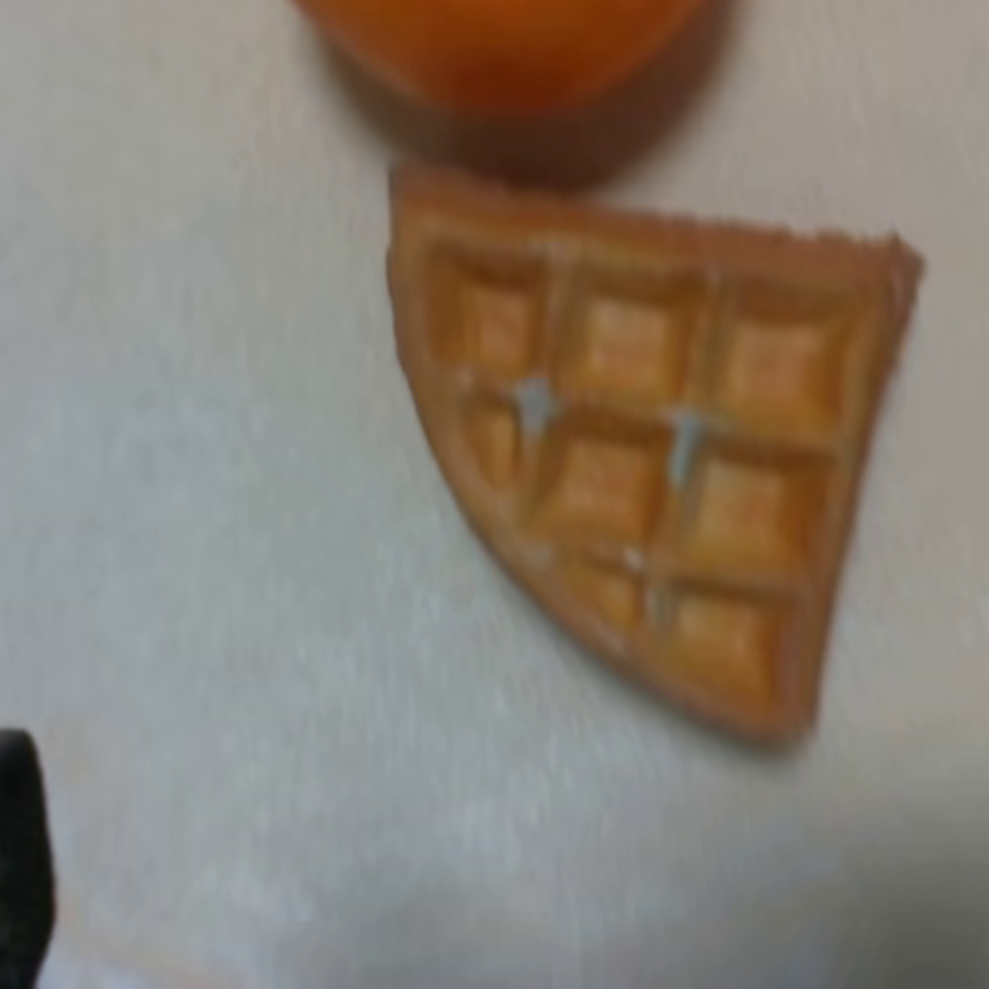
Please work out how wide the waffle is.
About 66 millimeters, judging by the image.
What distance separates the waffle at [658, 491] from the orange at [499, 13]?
Roughly 72 millimeters in a straight line.
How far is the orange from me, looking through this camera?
Roughly 169 millimeters from the viewpoint.
